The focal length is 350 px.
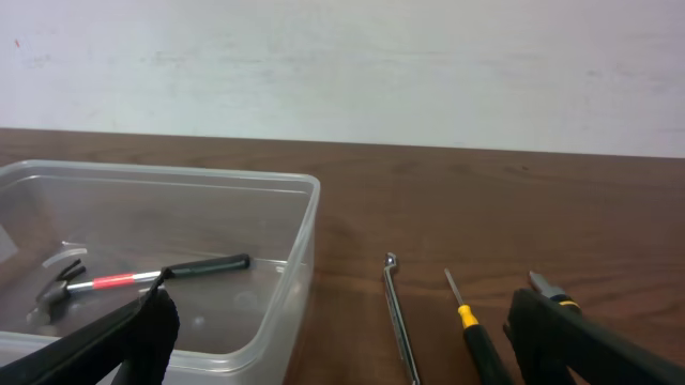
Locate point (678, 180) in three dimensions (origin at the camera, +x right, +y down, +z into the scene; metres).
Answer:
(0.489, -0.016, 0.498)

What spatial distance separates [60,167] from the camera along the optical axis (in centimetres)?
33.2

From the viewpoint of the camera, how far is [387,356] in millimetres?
270

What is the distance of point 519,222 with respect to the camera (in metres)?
0.417

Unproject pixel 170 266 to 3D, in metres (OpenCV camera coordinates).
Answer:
(-0.169, 0.076, 0.346)

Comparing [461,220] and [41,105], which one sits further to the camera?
[41,105]

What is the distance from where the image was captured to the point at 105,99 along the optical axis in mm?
646

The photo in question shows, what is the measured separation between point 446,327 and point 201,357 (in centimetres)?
20.0

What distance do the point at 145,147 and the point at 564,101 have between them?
71.0 centimetres

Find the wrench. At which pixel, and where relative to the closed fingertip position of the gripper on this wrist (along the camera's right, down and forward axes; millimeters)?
(397, 310), offset (51, 70, 210)

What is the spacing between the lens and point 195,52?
0.578 meters

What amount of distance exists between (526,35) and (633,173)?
0.866ft

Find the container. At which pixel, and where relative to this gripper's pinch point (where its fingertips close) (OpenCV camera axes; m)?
[289, 214], offset (-0.046, -0.013, 0.231)

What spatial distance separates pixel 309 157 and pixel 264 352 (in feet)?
1.365

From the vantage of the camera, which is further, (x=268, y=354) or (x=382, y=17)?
(x=382, y=17)

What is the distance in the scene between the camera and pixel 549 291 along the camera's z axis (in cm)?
30.0

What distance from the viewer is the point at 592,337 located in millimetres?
69

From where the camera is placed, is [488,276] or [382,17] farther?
[382,17]

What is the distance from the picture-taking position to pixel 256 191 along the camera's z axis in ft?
1.043
